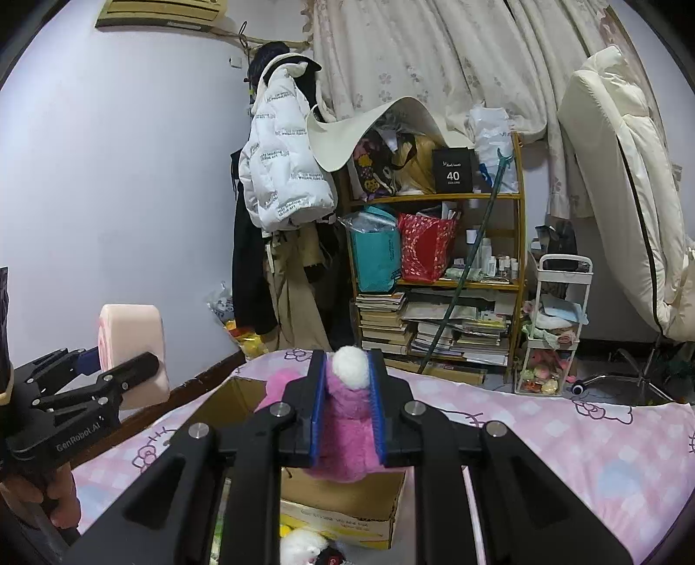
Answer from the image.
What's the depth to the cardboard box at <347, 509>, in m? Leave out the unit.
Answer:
0.230
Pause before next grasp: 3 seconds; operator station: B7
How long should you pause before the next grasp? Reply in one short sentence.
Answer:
I should pause for 3 seconds before the next grasp.
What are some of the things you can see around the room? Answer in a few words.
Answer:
Shelf, curtains, hanging coats, trolley, bed, air conditioner
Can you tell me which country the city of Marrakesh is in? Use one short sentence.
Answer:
Marrakesh is in Morocco.
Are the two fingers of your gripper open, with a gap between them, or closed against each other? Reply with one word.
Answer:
Open
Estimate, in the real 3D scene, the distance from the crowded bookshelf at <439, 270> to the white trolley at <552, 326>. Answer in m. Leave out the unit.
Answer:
0.468
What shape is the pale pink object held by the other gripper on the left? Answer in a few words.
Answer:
A block with rounded corners
